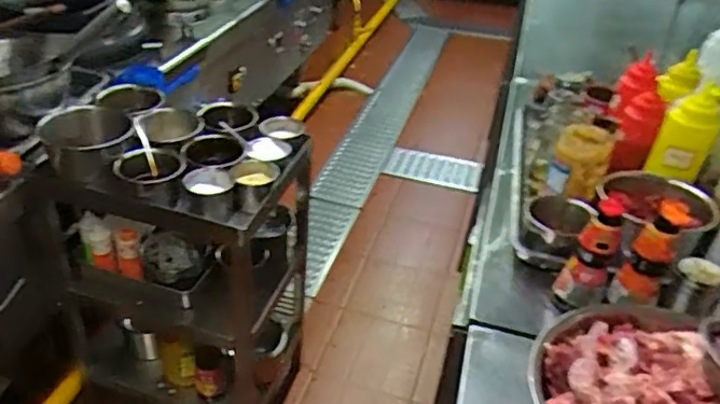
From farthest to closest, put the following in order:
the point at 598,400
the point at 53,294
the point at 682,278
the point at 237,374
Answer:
the point at 237,374, the point at 53,294, the point at 682,278, the point at 598,400

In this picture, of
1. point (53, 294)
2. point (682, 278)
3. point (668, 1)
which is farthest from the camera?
point (668, 1)

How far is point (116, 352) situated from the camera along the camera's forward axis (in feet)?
5.130

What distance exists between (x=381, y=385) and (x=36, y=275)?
1110 mm

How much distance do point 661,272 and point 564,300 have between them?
14.2 centimetres

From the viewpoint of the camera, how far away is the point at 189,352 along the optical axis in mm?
1469

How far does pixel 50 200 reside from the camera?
123.0 centimetres

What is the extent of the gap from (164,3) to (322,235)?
101.8cm

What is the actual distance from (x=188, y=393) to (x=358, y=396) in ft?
1.901

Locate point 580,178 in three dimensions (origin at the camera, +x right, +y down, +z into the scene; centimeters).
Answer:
(38.9, -4.1, 117.3)

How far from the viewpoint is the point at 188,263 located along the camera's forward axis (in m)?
1.378

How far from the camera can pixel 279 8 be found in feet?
8.640

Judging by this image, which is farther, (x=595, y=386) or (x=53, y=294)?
(x=53, y=294)

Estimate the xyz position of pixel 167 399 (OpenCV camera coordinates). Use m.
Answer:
(-0.505, 0.518, 1.569)

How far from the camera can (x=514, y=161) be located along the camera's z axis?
1352 mm

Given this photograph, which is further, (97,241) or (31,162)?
(97,241)

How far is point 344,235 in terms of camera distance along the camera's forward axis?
99.42 inches

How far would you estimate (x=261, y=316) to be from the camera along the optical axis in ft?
4.650

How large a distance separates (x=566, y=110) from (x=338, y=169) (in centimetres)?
163.0

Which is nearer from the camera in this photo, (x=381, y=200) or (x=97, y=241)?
(x=97, y=241)

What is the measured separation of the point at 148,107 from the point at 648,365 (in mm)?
1130

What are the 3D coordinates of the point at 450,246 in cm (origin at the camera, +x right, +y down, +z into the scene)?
(34.8, 17.7, 251.9)

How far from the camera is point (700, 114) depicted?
115.6 cm
